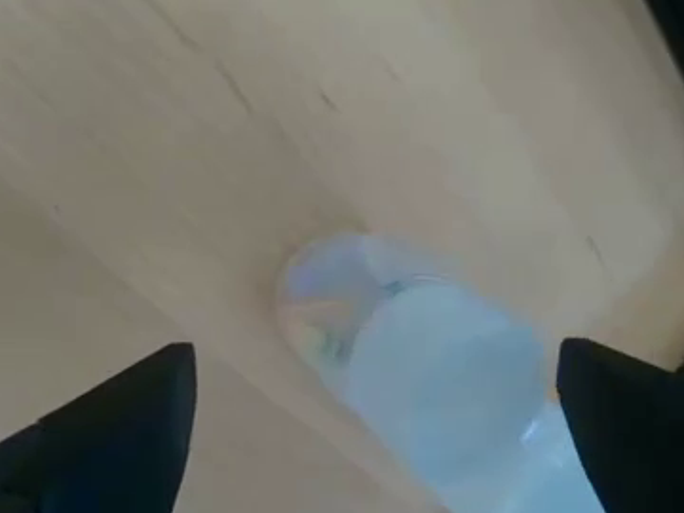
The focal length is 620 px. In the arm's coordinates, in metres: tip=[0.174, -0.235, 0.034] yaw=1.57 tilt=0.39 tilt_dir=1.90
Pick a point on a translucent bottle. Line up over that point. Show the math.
Translucent bottle: at (443, 415)
Going straight down, the gripper lands at: (377, 379)
Gap right in the image: about 0.009 m
Gap up in the image: about -0.004 m
Image right, in the arm's axes = (cos(yaw), sin(yaw)) = (cos(1.57), sin(1.57)) = (0.001, 1.000)
Image up, in the arm's axes = (-sin(yaw), cos(yaw)) = (-1.000, 0.001)
Move = gap right * image right + gap up * image up = 0.009 * (0.001, 1.000) + (-0.004) * (-1.000, 0.001) = (0.004, 0.009) m
Goal = tip + move = (0.174, -0.235) + (0.004, 0.009) = (0.178, -0.226) m
Distance to move = sqrt(0.004^2 + 0.009^2) = 0.010 m
Already lined up (within 0.02 m)? 0.010 < 0.02, so yes
